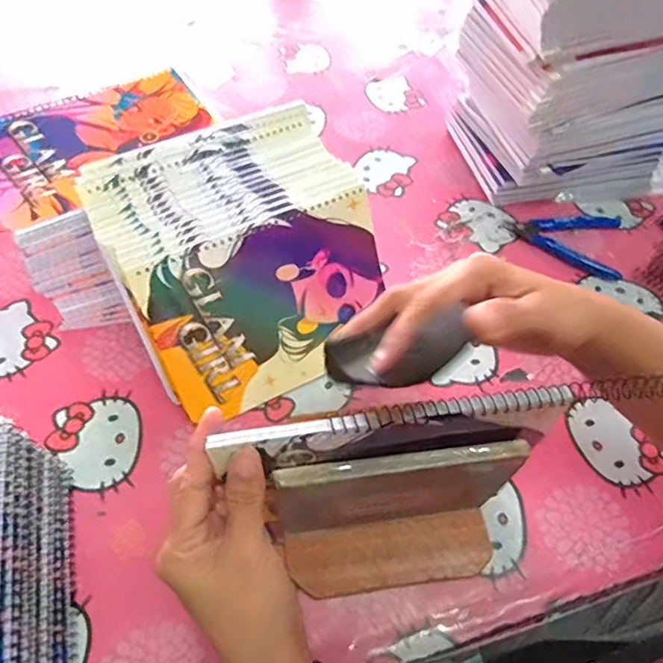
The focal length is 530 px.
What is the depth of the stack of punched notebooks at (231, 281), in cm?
45.3
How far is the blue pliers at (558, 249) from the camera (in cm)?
55.3
